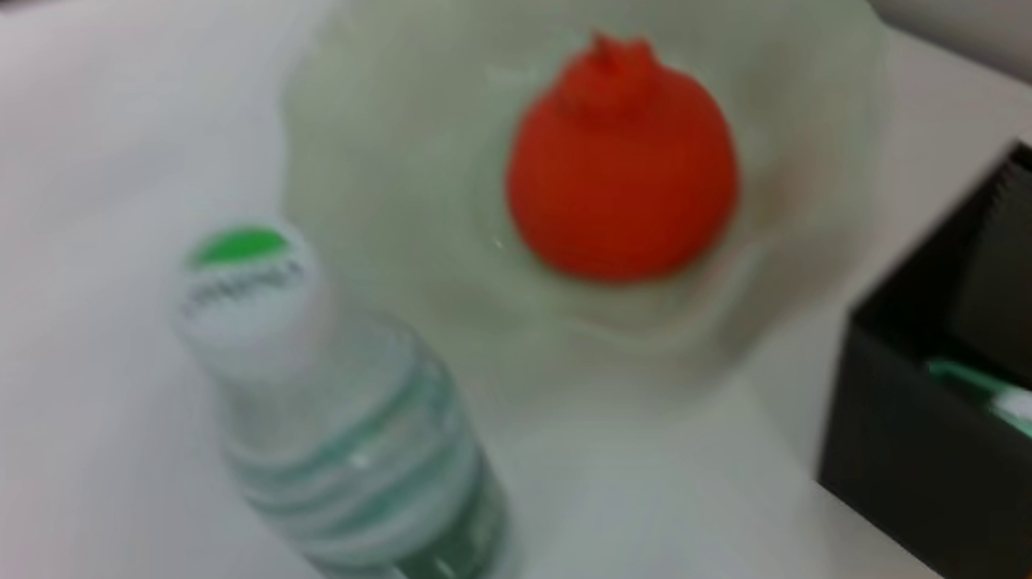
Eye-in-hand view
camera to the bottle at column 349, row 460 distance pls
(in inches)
10.3 in

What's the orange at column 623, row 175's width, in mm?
79 mm

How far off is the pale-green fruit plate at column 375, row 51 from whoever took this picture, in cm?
45.5 cm

